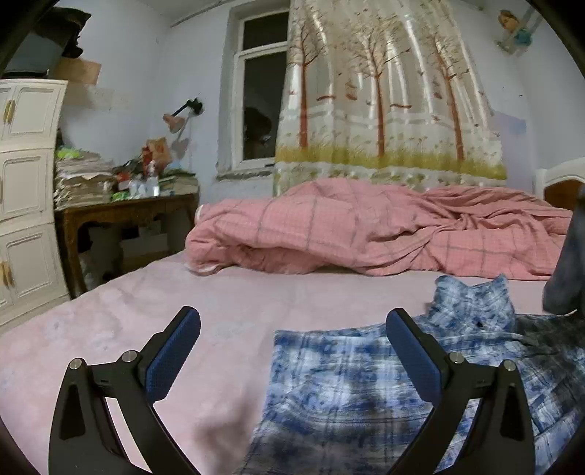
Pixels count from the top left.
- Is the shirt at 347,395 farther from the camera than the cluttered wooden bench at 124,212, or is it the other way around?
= cluttered wooden bench
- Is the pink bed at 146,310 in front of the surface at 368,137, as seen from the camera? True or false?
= true
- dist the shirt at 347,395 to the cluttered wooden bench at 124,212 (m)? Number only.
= 1.130
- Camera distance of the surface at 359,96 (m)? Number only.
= 1.027
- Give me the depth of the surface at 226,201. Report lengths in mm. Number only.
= 611
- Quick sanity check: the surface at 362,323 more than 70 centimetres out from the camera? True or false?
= false
